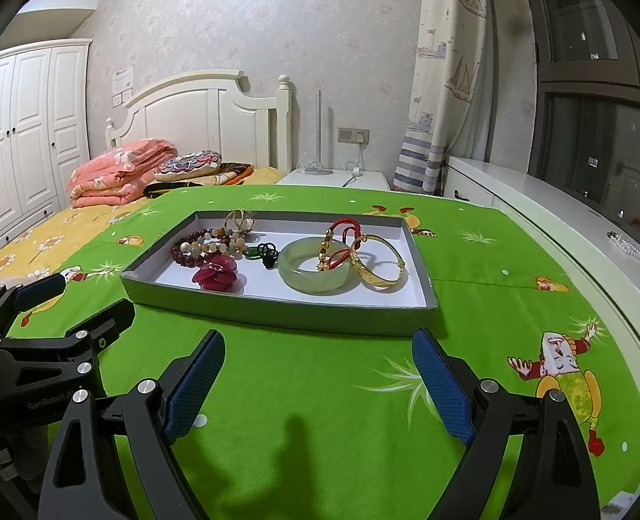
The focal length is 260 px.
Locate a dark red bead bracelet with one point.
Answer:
(189, 252)

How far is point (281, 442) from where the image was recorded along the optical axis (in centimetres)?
12.6

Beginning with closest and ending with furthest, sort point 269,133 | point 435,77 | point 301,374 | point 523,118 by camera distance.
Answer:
point 301,374, point 523,118, point 435,77, point 269,133

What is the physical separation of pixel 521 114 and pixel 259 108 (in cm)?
132.8

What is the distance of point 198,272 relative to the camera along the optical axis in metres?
0.236

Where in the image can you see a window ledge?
(573, 221)

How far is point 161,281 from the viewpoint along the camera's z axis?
25.1cm

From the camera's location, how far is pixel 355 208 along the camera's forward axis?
442 millimetres

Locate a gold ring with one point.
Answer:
(240,219)

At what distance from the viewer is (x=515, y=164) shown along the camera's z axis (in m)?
0.822

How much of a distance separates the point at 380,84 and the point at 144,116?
1585mm

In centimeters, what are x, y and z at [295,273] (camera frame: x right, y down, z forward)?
(-2.2, 1.2, 24.0)

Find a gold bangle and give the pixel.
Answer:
(378, 261)

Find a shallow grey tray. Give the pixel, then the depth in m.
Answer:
(276, 313), 0.195 m

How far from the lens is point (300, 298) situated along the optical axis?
0.778 ft

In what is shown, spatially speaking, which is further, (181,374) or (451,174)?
(451,174)

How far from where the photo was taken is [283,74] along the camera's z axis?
119.8cm

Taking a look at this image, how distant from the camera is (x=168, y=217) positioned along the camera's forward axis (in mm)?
424

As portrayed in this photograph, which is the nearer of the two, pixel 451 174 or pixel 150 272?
pixel 150 272

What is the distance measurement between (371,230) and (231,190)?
14.16 inches

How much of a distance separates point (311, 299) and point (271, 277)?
0.177 ft

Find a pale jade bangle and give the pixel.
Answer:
[312, 271]

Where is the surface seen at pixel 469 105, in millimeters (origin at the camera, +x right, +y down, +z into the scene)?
(546, -568, 721)
